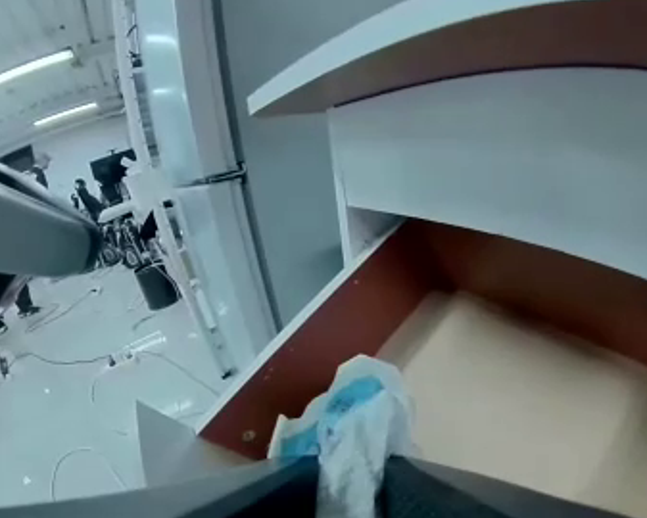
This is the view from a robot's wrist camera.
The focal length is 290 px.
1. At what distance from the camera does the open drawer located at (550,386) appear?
Its depth is about 6.7 inches.
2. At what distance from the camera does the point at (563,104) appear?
Its depth is about 3.4 inches.
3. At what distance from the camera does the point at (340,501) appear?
Its depth is about 3.2 inches.
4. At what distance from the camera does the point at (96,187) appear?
Its depth is about 112.6 inches.
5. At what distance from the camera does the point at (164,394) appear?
Its depth is about 37.6 inches.
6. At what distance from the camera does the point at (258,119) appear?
Its depth is about 14.9 inches.
